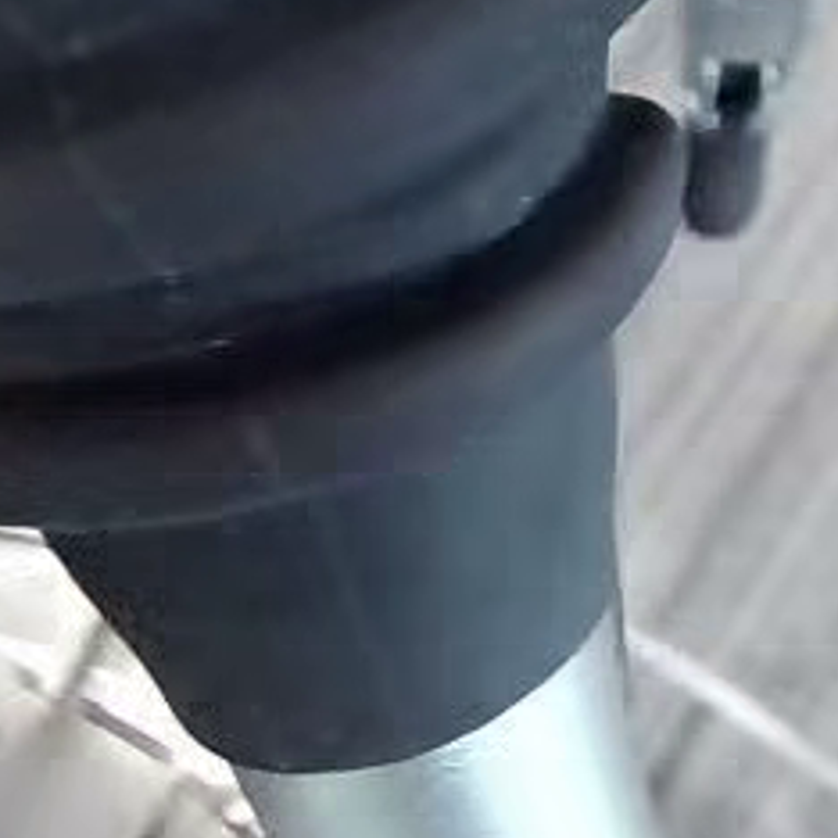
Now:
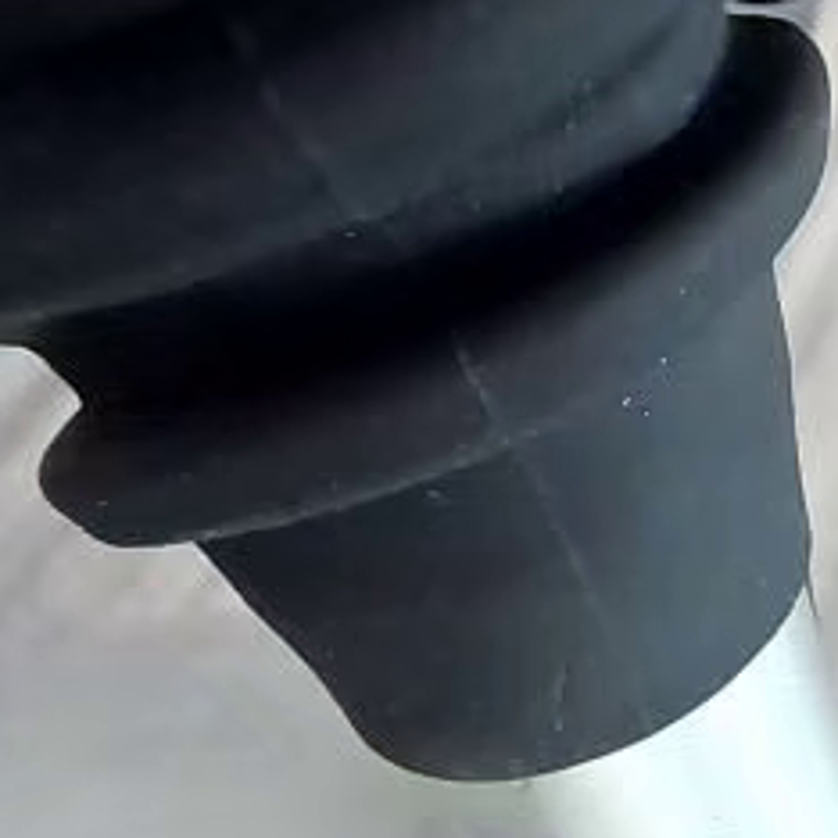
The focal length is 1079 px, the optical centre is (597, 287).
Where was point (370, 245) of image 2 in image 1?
on the gripper
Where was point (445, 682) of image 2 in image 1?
on the gripper
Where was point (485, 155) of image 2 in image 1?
on the gripper
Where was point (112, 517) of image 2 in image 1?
on the gripper
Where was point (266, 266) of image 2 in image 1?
on the gripper
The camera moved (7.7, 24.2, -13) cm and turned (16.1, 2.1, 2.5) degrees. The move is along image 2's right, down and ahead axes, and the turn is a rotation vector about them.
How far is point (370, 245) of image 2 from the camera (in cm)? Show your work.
Match in image 1: it moves with the camera, so can't triangulate
Depth by eye ≈ 6.3 cm
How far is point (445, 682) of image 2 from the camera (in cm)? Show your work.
Match in image 1: it moves with the camera, so can't triangulate
Depth by eye ≈ 13.1 cm
